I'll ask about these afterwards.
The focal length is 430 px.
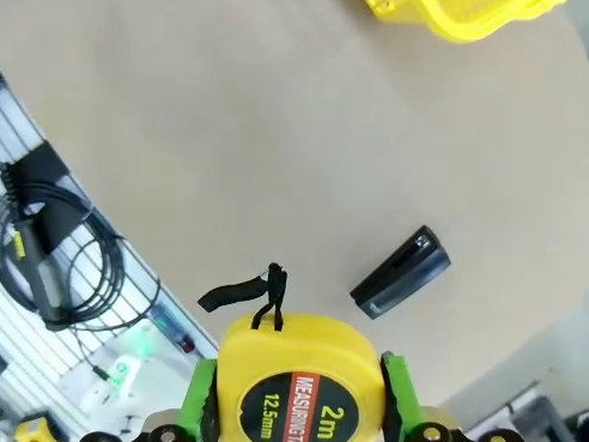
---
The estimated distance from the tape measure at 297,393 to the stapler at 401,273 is 349 mm.
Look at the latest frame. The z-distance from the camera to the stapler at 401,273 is 448 mm.
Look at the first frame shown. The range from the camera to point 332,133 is 445 mm.
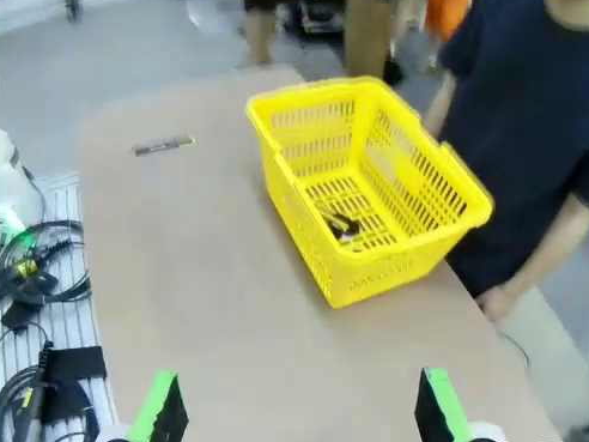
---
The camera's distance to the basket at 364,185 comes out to 841 mm.
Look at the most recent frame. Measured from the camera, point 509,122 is 669 mm away.
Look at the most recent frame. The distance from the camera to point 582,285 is 1895 mm.
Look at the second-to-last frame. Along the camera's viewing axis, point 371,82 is 433 mm out.
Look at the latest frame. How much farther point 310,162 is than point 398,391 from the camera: 235 mm.
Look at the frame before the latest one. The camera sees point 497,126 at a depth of 459 mm.
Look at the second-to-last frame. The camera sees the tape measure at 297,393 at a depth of 118 mm.
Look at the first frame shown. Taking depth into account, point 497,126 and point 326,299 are 286 mm apart.
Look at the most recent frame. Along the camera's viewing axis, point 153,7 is 3526 mm out.
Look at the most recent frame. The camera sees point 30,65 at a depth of 2849 mm.
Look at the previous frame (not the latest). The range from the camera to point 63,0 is 375 mm.
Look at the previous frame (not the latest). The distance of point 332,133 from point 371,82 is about 69 mm.
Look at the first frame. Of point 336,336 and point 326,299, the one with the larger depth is point 326,299.
